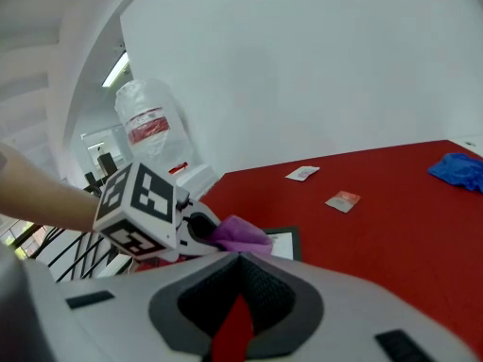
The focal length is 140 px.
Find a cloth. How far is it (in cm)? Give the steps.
Pixel: (235, 234)
Edge pixels: (218, 226), (270, 250)
Apparent span = sqrt((270 - 218)^2 + (250 - 226)^2) = 57 px
Actual span: about 9.2 cm
Distance = focal length * actual span / apparent span = 140 * 9.2 / 57 = 22.6 cm
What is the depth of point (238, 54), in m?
0.491
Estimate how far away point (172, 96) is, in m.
0.597
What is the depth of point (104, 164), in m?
1.399
